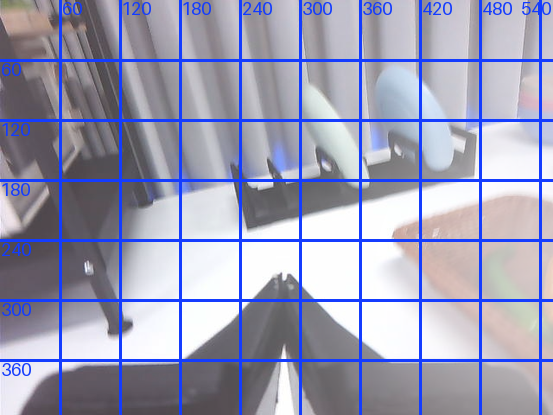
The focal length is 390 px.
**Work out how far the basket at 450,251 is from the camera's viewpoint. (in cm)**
Around 45.7 centimetres.

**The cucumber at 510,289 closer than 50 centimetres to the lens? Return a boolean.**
True

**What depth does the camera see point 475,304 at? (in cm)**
Around 32.3 centimetres.

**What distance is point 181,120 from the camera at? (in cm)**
Around 77.9 centimetres.

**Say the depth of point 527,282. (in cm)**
Around 41.3 centimetres.

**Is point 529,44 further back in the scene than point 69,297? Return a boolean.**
True

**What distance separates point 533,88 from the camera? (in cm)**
Around 73.7 centimetres.

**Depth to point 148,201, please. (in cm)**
Around 78.6 centimetres.

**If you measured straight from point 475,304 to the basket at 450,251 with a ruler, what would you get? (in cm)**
Around 14.2 centimetres.

